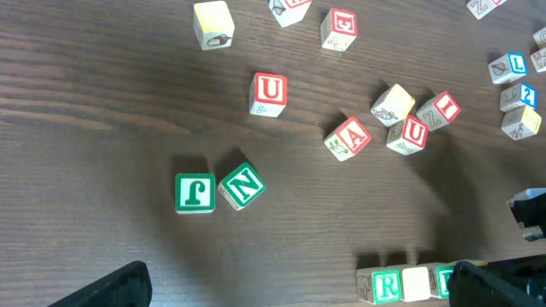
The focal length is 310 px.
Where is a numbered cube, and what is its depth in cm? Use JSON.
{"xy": [339, 27], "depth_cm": 32.6}
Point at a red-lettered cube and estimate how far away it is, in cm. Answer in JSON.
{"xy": [268, 96], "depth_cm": 28.3}
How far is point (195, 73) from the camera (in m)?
0.297
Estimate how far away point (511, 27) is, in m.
0.478
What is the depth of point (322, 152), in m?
0.324
